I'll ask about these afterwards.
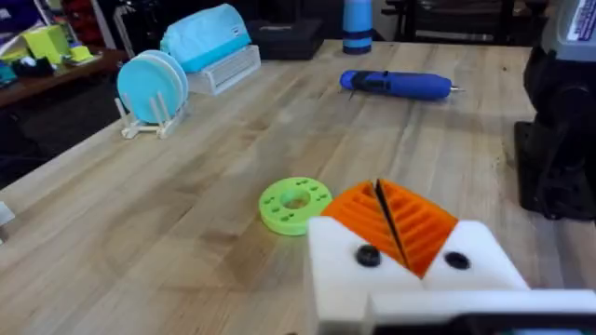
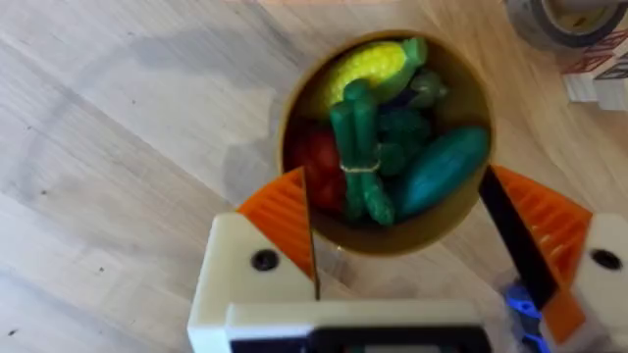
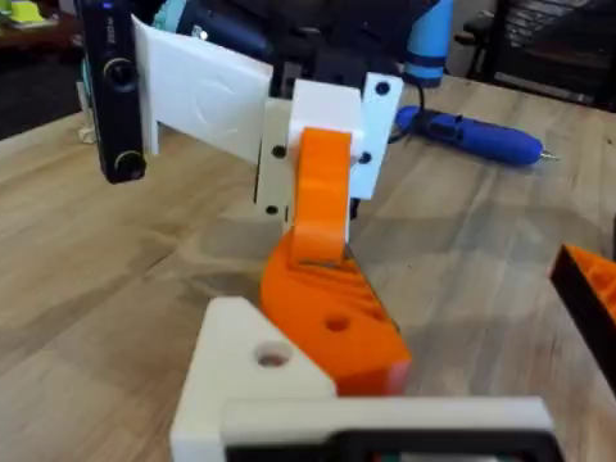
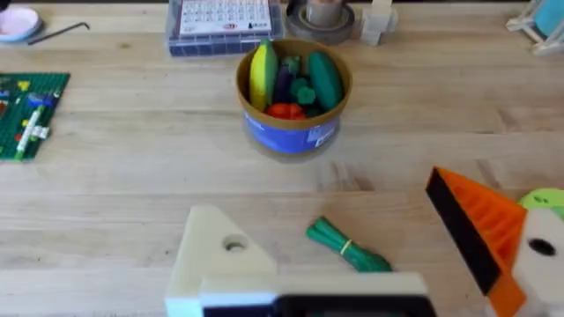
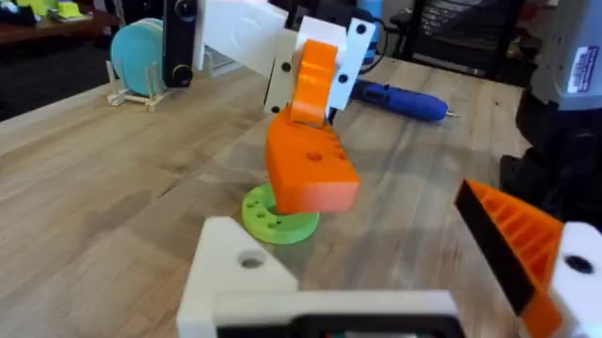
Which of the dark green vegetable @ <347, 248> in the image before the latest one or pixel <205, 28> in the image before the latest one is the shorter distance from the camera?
the dark green vegetable @ <347, 248> in the image before the latest one

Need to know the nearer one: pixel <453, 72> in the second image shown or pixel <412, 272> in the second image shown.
pixel <453, 72> in the second image shown

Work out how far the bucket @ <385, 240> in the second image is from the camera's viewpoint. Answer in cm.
25.3 cm

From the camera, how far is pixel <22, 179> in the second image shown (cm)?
26.4 cm

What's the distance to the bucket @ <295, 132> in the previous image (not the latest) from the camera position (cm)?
36.2 cm

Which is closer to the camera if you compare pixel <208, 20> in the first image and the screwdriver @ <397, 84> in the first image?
the screwdriver @ <397, 84> in the first image

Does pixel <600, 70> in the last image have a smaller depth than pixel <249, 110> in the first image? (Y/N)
Y

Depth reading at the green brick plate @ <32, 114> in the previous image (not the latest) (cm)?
47.0 cm

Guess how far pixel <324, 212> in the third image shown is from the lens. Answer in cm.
17.1 cm

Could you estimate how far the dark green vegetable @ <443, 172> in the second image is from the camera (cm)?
23.8 cm

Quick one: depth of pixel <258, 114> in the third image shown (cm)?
27.2 cm

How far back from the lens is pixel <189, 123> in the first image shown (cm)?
64.2 cm

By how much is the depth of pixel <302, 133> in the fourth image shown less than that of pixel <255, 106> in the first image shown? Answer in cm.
30.6 cm

